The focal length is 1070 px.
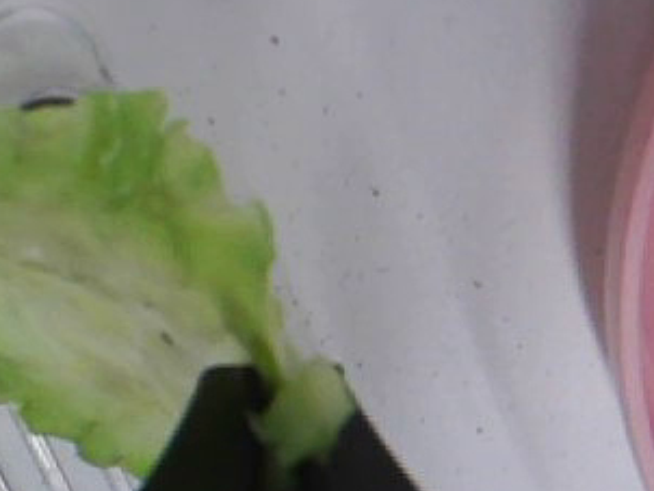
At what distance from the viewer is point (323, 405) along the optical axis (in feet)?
0.348

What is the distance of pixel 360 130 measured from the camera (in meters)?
0.193

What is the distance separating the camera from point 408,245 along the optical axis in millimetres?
201

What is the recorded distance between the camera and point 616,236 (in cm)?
17.8

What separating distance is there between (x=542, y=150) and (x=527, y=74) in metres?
0.015

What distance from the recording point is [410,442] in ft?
0.707

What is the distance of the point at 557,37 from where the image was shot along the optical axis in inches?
7.48

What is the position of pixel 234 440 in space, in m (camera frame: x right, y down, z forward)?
(-0.008, 0.018, 0.099)

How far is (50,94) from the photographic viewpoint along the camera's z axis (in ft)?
0.605

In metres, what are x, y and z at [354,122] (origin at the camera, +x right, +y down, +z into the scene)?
(0.005, -0.022, 0.192)

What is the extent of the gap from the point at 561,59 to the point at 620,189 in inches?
1.05

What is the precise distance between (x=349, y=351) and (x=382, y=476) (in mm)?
114

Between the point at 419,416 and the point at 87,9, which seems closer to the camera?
the point at 87,9

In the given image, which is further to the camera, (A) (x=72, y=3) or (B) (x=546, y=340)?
(B) (x=546, y=340)

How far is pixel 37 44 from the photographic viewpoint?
0.181m

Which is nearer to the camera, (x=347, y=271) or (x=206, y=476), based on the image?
(x=206, y=476)

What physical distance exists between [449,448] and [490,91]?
72 mm

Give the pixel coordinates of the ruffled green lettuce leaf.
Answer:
(61, 262)
